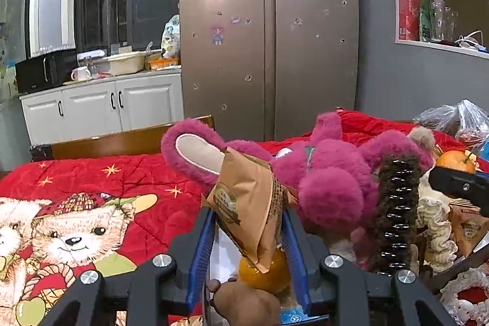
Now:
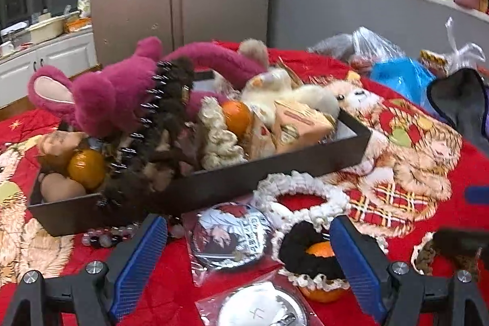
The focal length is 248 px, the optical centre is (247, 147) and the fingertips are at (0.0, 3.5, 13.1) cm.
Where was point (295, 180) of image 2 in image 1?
[472, 276]
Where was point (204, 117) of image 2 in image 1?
[434, 225]
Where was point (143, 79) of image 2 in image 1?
[366, 175]
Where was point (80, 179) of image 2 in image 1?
[261, 285]
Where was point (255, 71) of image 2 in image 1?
[428, 162]
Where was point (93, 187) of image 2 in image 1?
[280, 294]
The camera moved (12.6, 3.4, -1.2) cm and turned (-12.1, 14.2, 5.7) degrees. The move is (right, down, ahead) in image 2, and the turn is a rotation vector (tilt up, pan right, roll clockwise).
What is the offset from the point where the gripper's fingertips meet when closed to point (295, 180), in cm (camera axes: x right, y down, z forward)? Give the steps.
Same point in image 1: (472, 276)
Lens distortion: too large to triangulate
Depth ≈ 19.8 cm
Right of the camera = (x − centre x) × depth / focal length = (295 − 247) × 19.8 / 248 = 3.8 cm
Down from the camera = (y − centre y) × depth / focal length = (180 − 147) × 19.8 / 248 = 2.6 cm
From the fingertips = (right, down, depth) − fingertips = (3.8, 2.6, 19.8) − (0.0, 3.5, 13.1) = (3.8, -0.9, 6.7) cm
If I closed now, would that point be between the fingertips? no
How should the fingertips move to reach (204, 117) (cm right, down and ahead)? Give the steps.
Same point in image 1: (434, 225)
Lens distortion: too large to triangulate
Depth ≈ 18.5 cm
Right of the camera = (x − centre x) × depth / focal length = (204 − 247) × 18.5 / 248 = -3.2 cm
Down from the camera = (y − centre y) × depth / focal length = (117 − 147) × 18.5 / 248 = -2.2 cm
From the fingertips = (right, down, depth) − fingertips = (-3.2, -2.2, 18.5) − (0.0, 3.5, 13.1) = (-3.2, -5.7, 5.4) cm
If I closed now, would that point be between the fingertips? no
